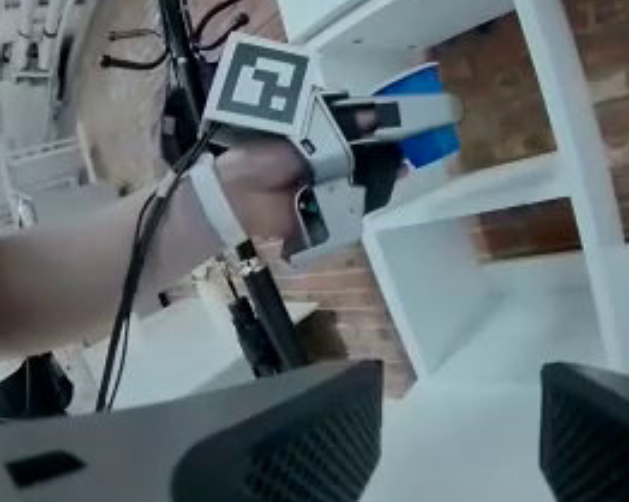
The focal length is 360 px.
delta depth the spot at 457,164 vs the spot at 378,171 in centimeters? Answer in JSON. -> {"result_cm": 37}
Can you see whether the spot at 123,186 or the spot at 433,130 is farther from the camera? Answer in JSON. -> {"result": "spot at 123,186"}
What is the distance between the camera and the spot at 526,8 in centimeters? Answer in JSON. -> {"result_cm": 22}
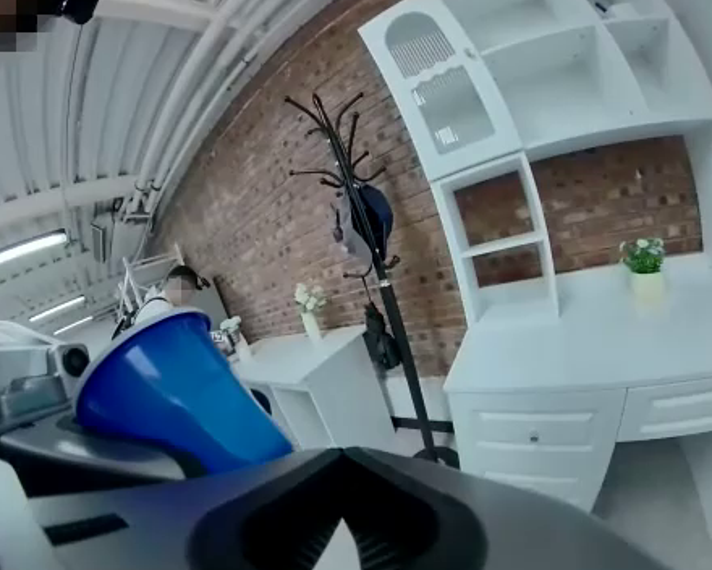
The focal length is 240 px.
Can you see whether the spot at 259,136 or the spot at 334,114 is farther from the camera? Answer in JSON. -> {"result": "spot at 259,136"}
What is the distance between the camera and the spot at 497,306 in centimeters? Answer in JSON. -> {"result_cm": 89}
